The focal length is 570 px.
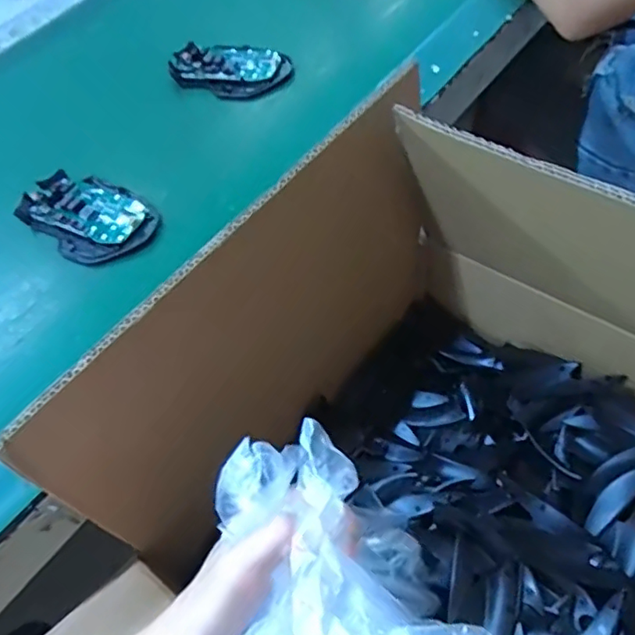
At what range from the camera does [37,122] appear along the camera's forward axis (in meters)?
0.690

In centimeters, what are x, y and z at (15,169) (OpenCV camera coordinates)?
(-36.2, -17.7, 68.6)

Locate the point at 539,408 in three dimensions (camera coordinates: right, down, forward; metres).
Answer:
(0.193, 0.079, 0.499)

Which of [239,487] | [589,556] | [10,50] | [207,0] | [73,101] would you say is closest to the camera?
[239,487]

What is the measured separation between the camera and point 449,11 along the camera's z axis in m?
0.565

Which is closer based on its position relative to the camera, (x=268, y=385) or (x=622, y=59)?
(x=268, y=385)

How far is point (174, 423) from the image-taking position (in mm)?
389

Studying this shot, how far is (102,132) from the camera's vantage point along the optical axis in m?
0.777

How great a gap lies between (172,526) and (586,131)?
27.51 inches

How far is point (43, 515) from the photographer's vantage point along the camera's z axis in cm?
32.9

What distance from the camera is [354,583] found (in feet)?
0.826

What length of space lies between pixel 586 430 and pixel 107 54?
2.313 ft

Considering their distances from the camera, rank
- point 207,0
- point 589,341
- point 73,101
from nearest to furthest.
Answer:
point 589,341 → point 73,101 → point 207,0

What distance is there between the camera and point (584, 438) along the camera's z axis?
47.6 cm

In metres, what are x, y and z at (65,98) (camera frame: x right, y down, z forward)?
(-0.314, -0.272, 0.714)

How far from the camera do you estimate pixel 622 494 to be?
0.433 m

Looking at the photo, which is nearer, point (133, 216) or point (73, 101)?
point (133, 216)

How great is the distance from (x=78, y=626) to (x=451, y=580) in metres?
0.253

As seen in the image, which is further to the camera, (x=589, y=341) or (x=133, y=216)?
(x=589, y=341)

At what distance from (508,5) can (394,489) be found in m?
0.455

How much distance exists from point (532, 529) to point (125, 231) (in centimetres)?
38.1

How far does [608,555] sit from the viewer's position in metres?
0.412

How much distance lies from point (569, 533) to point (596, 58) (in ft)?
2.013
